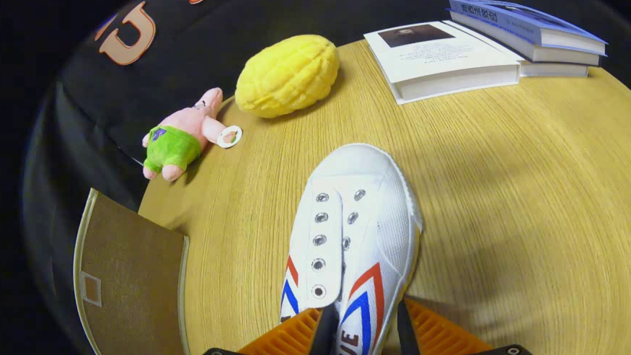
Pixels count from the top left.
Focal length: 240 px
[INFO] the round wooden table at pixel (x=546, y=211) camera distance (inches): 4.0
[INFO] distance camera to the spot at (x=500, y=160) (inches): 5.5
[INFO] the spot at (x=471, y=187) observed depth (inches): 5.6
